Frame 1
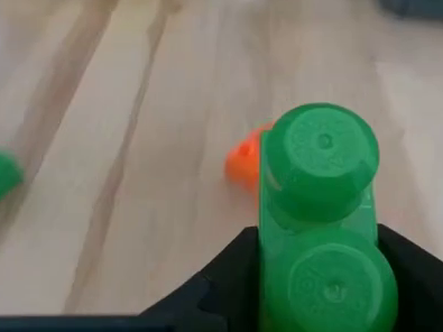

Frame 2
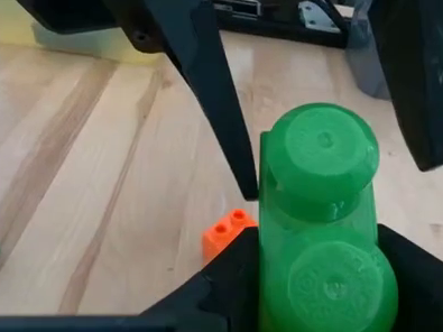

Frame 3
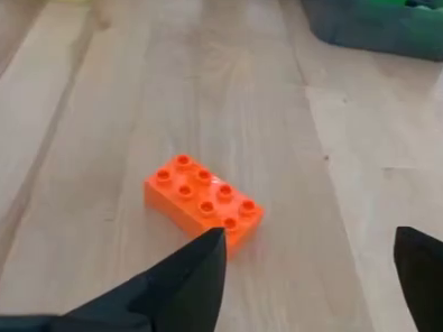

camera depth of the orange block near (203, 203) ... 19.7 cm
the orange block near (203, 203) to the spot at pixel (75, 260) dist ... 6.9 cm
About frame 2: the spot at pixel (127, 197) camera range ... 25.8 cm
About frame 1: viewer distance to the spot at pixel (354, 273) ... 6.5 cm
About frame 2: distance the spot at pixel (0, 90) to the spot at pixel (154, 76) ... 13.0 cm
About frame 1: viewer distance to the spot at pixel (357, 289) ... 6.4 cm
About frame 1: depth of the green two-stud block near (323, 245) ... 6.8 cm
